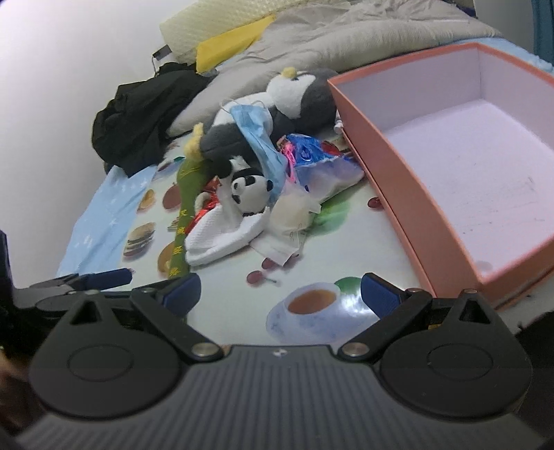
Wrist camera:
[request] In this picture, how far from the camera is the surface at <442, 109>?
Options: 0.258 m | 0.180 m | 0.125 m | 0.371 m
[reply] 0.371 m
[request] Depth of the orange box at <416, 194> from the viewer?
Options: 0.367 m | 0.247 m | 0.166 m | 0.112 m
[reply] 0.166 m
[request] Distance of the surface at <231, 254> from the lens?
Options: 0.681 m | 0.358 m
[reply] 0.358 m
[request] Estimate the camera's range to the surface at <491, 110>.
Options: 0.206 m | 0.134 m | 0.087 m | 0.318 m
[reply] 0.318 m
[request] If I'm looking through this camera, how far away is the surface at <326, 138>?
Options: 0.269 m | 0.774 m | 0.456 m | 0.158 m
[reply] 0.456 m
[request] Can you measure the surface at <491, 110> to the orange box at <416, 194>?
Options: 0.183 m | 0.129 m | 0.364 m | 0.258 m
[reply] 0.364 m
